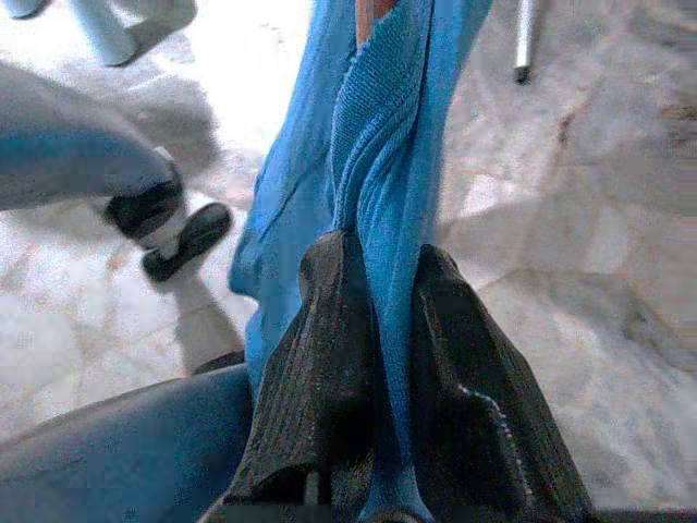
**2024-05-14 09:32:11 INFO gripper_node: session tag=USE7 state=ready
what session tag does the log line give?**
The session tag is USE7.

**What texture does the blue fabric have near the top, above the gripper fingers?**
Ribbed knit

**Camera-to-point at (127, 337) range? (Unit: inches) A rough figure will do.**
31

**Less than 20 inches from the camera: is that where the point at (660, 197) is?**
No

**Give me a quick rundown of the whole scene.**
Two dark gripper fingers are pinching a piece of blue fabric that hangs over a pale, marbled floor. On the left are legs in bluish trousers and a dark shoe. Pale cylindrical shapes show at the top left and a thin metallic rod at the top right.

**Identify the one closer to the camera: the point at (108, 367) or the blue garment @ (382, 109).**
blue garment @ (382, 109)

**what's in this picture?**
A view looking down at blue cloth held between dark gripper fingers, with someone's legs and a light floor behind it.

